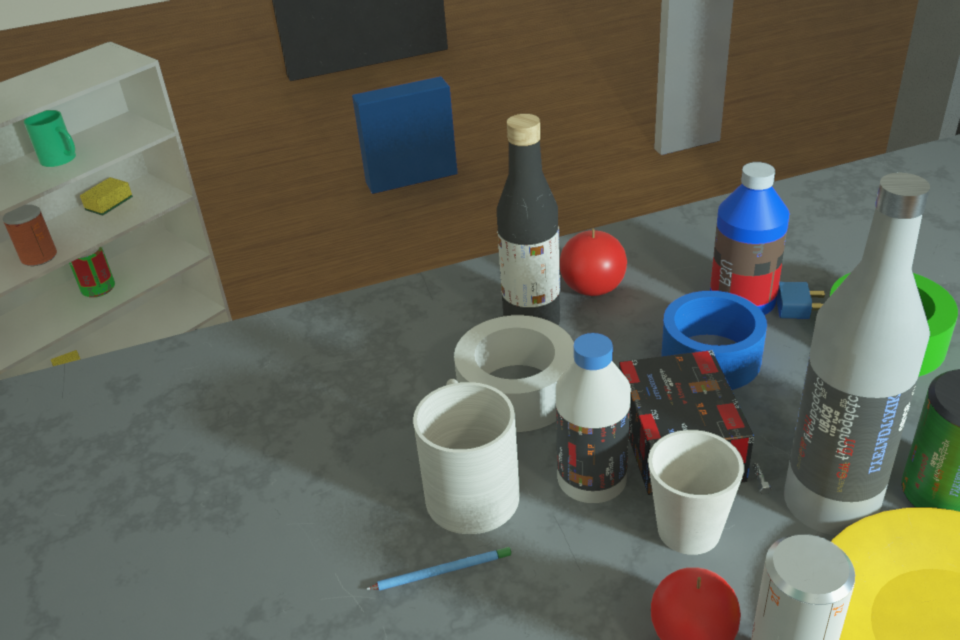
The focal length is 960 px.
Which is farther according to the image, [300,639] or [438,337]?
[438,337]

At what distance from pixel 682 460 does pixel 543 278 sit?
25.6 cm

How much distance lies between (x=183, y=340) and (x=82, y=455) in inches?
6.93

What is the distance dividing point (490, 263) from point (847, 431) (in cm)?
50.2

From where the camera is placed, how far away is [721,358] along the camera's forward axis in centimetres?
88.8

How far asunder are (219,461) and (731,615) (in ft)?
1.556

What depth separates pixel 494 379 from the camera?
2.874ft

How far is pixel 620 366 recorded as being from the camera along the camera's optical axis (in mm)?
868

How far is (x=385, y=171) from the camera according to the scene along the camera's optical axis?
3.087m

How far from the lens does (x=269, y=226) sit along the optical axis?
300.6 centimetres

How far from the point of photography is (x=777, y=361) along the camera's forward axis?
37.07 inches

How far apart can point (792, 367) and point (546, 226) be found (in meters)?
0.276

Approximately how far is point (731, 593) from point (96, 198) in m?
1.839

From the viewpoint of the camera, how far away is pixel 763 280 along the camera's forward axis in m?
0.969

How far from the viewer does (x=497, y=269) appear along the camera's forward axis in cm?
109.8

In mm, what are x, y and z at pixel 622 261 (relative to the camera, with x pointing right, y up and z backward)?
(151, 62, -1016)

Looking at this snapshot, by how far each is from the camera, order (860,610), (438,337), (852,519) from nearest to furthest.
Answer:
1. (860,610)
2. (852,519)
3. (438,337)

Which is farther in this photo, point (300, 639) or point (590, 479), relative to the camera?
point (590, 479)

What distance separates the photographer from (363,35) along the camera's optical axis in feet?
12.708

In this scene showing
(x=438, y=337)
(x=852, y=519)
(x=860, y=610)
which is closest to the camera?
(x=860, y=610)

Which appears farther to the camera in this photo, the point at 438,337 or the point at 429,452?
the point at 438,337

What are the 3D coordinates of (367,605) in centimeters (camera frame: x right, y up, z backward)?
(-8.8, -22.3, -74.9)

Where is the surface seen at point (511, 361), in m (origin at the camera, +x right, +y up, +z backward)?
(0.032, -0.042, -0.960)
